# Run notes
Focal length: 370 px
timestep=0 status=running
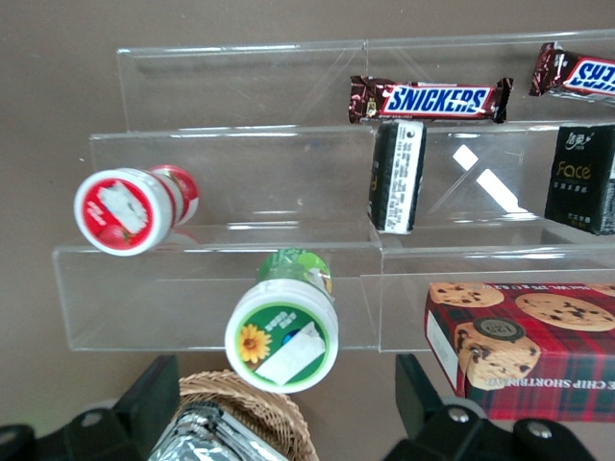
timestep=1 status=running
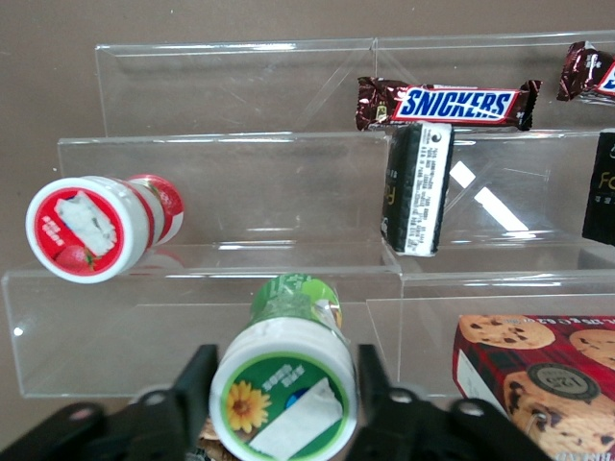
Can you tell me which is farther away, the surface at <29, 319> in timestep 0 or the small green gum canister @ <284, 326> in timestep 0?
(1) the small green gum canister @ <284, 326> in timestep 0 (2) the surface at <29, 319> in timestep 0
2
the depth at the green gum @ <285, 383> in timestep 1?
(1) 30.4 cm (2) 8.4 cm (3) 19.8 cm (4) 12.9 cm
4
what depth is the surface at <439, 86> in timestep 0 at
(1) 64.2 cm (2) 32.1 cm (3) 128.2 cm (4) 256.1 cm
2
